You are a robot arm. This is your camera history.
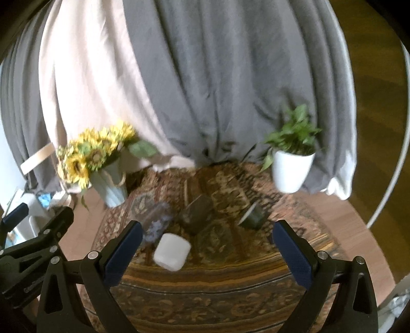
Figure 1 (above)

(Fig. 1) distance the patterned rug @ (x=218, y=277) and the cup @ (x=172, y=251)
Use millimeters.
110 mm
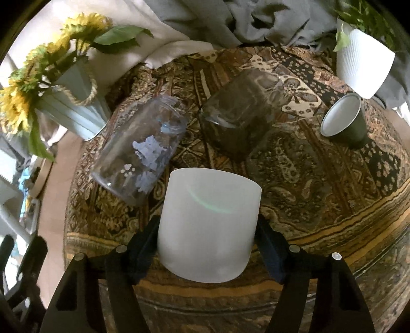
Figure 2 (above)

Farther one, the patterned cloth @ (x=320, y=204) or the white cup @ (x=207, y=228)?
the patterned cloth
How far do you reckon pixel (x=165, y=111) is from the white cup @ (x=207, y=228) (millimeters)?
130 mm
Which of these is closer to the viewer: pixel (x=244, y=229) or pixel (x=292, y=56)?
pixel (x=244, y=229)
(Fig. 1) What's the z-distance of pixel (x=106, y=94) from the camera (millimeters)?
404 mm
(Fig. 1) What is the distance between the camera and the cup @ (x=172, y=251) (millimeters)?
287 mm
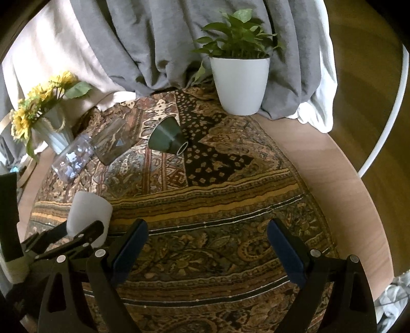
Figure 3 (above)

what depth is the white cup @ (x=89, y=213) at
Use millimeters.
160 mm
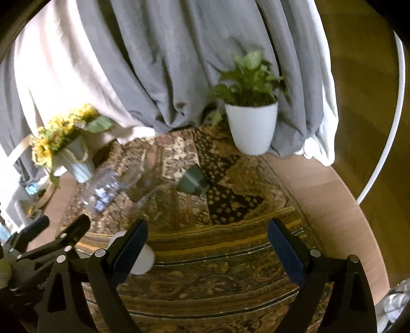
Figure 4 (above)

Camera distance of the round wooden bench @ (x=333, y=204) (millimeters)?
266 mm
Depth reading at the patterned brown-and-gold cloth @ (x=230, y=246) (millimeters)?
253 mm
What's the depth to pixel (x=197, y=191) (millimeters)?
328 mm
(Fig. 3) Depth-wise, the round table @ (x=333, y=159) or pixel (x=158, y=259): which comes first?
pixel (x=158, y=259)
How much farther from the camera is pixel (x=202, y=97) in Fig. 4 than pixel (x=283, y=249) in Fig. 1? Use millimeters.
339 mm
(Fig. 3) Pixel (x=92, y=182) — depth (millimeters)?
269 mm
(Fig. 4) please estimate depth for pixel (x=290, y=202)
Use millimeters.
298 mm
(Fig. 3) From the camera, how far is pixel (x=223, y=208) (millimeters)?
215 mm
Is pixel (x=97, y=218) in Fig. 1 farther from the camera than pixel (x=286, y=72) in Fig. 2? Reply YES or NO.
YES
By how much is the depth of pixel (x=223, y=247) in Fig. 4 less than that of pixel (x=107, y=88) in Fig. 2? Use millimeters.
42 mm
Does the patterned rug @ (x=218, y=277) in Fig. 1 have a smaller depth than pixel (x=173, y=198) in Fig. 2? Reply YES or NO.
NO
